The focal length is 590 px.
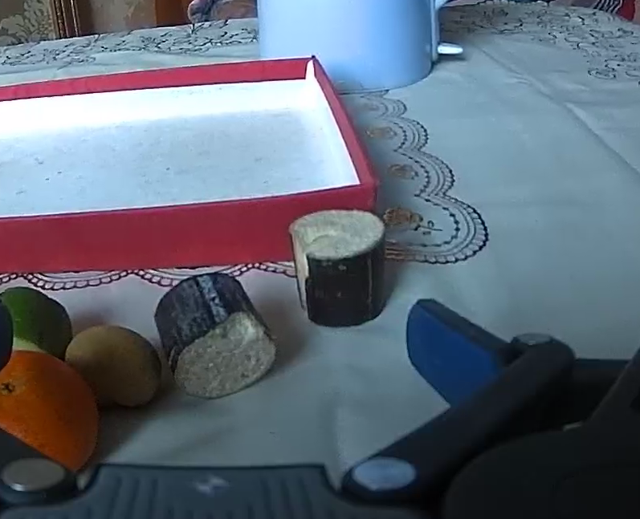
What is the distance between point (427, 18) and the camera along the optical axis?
0.463 meters

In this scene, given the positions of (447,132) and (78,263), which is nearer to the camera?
(78,263)

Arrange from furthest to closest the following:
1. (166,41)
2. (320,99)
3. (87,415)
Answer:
(166,41) > (320,99) > (87,415)

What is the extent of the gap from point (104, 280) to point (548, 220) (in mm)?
210

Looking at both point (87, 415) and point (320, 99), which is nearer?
point (87, 415)

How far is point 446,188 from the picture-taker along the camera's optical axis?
312 mm

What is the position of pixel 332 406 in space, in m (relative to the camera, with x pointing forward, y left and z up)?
(0.189, -0.005, -0.047)

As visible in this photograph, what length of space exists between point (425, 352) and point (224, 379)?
8.1cm

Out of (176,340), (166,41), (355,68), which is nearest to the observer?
(176,340)

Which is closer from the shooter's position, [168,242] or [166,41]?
[168,242]

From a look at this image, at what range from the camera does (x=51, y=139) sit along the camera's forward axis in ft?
1.220

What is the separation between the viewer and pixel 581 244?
0.263m

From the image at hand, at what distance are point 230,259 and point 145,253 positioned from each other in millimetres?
36

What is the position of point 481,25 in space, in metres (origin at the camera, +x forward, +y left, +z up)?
(0.634, -0.194, 0.258)

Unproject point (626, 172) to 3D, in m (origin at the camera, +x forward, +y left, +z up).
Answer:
(0.321, -0.185, 0.043)

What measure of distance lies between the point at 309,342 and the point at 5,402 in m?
0.108

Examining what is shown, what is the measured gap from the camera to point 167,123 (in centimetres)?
38.7

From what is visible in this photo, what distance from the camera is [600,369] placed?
9.0 cm

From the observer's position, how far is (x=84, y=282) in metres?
0.244

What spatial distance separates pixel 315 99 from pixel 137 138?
12.1cm

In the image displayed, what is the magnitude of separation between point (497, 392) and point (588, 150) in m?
0.313

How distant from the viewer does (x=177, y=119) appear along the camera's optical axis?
390mm

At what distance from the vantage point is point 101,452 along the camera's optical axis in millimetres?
169
